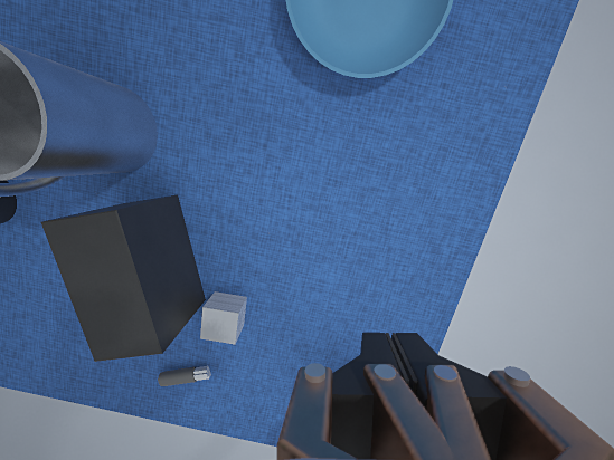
Query: Please report the distance between the lens and the point at 211,140.
Result: 268 millimetres
Query: what is distance of the mug seen at 11,120 to the camera
Result: 210 millimetres
Query: Say which is nearer to the lens: the plug seen at 183,375 or the bowl seen at 368,13.
Result: the bowl
Query: Camera-to-cube seen at 223,317 range?
Result: 272 millimetres
Query: distance camera the box seen at 128,275
Result: 205 millimetres
